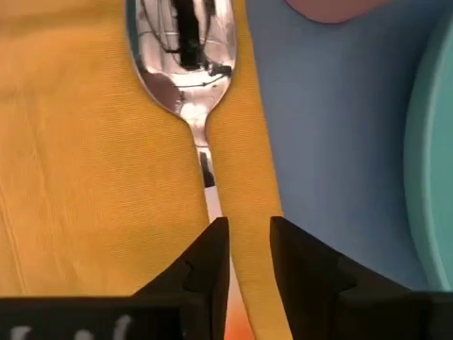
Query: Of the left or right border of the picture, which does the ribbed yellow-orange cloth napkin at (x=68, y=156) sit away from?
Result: Right.
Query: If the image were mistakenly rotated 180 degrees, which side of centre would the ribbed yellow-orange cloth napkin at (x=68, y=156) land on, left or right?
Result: Right.
